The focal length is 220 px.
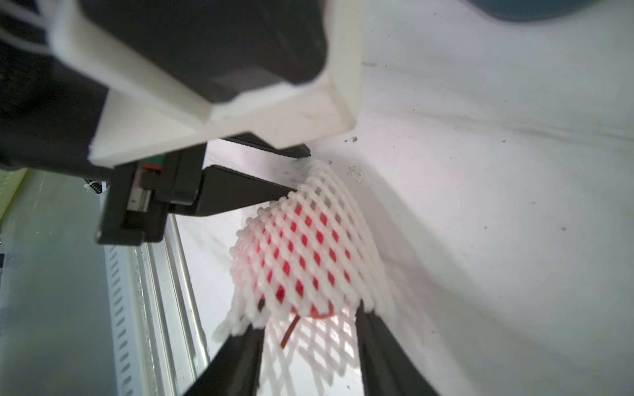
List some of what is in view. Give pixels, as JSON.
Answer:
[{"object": "white foam net", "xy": [329, 206]}]

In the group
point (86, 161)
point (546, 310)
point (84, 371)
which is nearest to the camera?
point (86, 161)

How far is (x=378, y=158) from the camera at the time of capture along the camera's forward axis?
15.0 cm

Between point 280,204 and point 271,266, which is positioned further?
point 280,204

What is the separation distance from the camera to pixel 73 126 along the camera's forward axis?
0.07 meters

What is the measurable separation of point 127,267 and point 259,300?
0.27m

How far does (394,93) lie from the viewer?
153 millimetres

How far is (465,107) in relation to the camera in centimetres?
13.3

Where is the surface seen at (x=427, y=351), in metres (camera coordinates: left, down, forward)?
(-0.064, 0.082, 0.121)

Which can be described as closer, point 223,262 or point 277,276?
point 277,276

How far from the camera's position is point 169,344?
0.689 feet

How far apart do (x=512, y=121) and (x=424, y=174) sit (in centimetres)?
5.1

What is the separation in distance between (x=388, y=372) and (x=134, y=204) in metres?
0.10

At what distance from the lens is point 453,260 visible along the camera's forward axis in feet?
0.40

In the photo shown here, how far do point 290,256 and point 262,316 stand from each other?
0.02 metres

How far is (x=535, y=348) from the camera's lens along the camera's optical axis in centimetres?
10.3

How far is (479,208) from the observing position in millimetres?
121

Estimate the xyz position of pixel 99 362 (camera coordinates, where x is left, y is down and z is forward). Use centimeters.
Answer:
(23.7, 18.2, 25.0)
